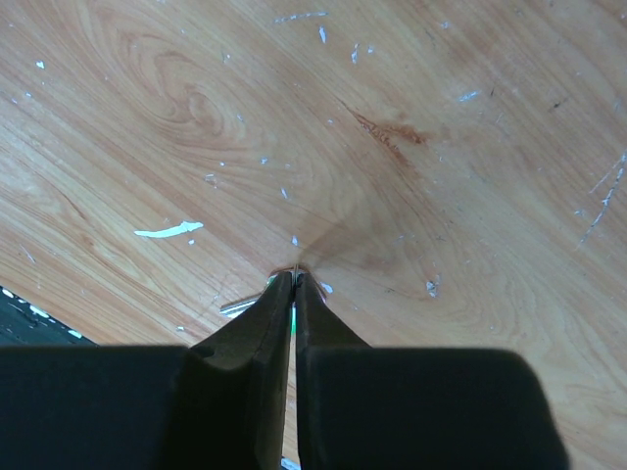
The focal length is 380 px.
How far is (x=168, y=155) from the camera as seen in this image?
0.463 feet

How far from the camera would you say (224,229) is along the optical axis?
0.155 metres

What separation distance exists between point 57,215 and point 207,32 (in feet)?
0.369

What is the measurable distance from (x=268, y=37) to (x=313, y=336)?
8.6cm

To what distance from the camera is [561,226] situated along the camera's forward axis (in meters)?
0.127

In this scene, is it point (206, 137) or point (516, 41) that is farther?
point (206, 137)

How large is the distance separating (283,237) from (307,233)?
10 millimetres

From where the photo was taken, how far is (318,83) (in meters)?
0.117

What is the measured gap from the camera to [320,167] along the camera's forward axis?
0.132 meters

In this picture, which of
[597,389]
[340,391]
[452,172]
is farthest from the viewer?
[597,389]

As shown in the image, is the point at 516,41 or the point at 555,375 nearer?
the point at 516,41

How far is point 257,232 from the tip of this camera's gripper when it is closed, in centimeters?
2.5

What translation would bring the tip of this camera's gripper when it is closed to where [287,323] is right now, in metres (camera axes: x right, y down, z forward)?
(-0.001, 0.009, -0.031)

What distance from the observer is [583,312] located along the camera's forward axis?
5.67 inches

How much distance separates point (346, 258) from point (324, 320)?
0.190ft

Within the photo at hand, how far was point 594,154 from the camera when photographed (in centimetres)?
11.2

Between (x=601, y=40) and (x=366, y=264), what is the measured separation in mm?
98

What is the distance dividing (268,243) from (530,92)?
0.102m

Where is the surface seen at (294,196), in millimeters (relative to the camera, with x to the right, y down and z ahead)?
(-6, -13, 140)

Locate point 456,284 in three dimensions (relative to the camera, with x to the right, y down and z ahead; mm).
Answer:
(57, 20, 148)

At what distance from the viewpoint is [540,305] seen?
0.480 ft

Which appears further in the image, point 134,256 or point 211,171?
point 134,256

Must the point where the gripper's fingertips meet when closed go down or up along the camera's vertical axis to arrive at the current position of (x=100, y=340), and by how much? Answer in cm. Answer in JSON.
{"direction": "down", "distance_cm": 4.3}

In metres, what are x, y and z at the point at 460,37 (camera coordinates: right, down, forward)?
(0.041, -0.053, 0.103)

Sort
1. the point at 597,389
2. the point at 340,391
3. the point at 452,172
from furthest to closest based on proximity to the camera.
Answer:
the point at 597,389, the point at 452,172, the point at 340,391

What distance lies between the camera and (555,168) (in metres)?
0.117

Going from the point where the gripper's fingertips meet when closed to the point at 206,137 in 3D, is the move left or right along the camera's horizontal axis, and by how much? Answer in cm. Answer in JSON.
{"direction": "left", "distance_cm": 3.0}
